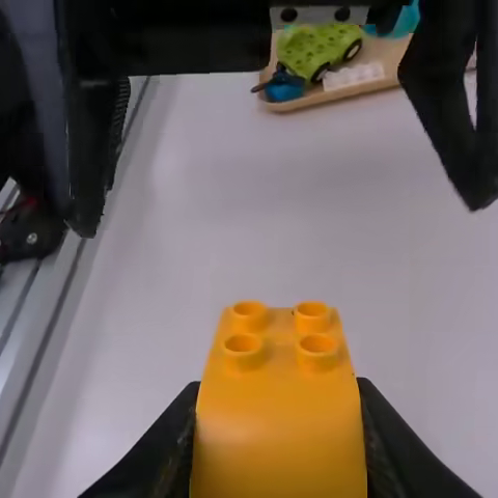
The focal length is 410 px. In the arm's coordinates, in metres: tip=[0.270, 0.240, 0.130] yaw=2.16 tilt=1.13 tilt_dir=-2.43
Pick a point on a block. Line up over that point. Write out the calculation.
Block: at (278, 416)
Where the gripper would land: (280, 403)
Offset right in the image ≈ 0.005 m
Offset up in the image ≈ -0.009 m
Image right, in the arm's axes = (cos(yaw), sin(yaw)) = (cos(2.16), sin(2.16)) = (-0.556, 0.831)
Image up, in the arm's axes = (-sin(yaw), cos(yaw)) = (-0.831, -0.556)
Move = offset right × image right + offset up × image up = 0.005 × (-0.556, 0.831) + (-0.009) × (-0.831, -0.556) = (0.005, 0.009) m
New position = tip + move = (0.270, 0.240) + (0.005, 0.009) = (0.275, 0.249) m
Distance to move = √(0.005² + 0.009²) = 0.010 m
Already lined up (within 0.02 m)? 0.010 < 0.02, so yes
